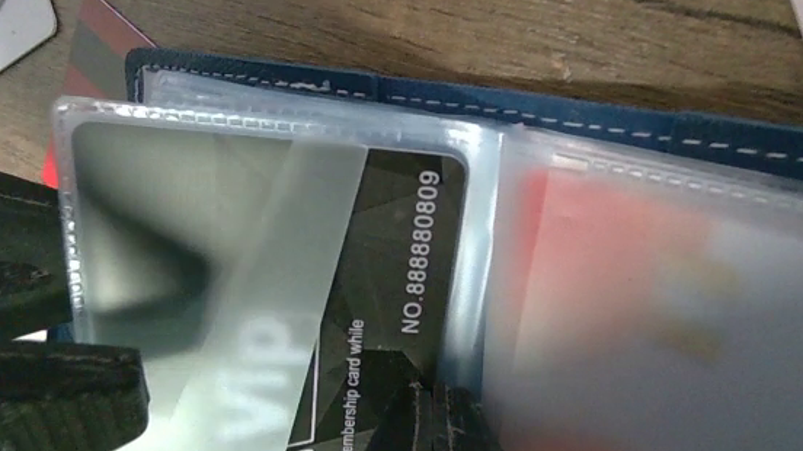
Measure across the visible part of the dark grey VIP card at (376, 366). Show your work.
True span ≈ 1.9 cm
Edges: (318, 351), (428, 381)
Span in the image = sqrt((428 - 318)^2 + (381 - 351)^2) = 114 px
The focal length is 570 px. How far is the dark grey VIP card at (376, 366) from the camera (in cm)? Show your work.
Depth = focal length * true span / span in the image = 570 * 1.9 / 114 = 9.5 cm
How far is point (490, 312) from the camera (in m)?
0.087
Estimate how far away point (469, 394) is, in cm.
8.8
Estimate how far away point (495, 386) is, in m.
0.090
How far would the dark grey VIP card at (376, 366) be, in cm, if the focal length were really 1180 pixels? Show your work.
Depth = focal length * true span / span in the image = 1180 * 1.9 / 114 = 19.7 cm
